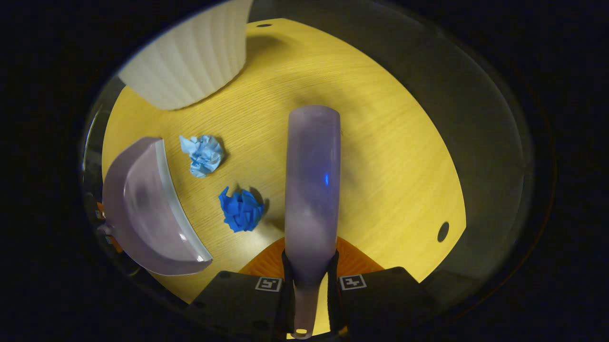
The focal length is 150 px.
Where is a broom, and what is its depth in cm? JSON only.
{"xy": [312, 185], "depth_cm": 8.8}
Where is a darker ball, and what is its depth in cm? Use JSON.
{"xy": [240, 210], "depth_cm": 12.9}
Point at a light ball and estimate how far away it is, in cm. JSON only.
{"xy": [203, 154], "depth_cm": 12.8}
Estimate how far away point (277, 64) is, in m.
0.178
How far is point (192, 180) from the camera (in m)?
0.142
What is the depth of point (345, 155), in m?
0.183
